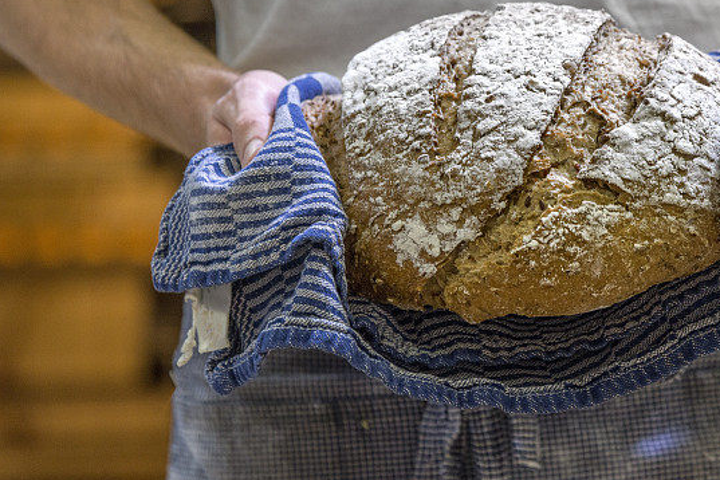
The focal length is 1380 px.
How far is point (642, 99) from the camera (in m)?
0.924
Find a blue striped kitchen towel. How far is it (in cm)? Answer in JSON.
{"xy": [516, 353], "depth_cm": 88.9}
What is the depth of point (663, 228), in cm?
88.4
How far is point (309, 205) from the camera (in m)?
0.856
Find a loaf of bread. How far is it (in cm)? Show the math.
Pixel: (530, 164)
Edges: (333, 168), (719, 156)
Size in the image = sqrt((719 - 333)^2 + (168 - 156)^2) = 386 px
Real size ≈ 25.2 cm
Distance = focal length * real size / size in the image = 1380 * 25.2 / 386 = 90.1 cm
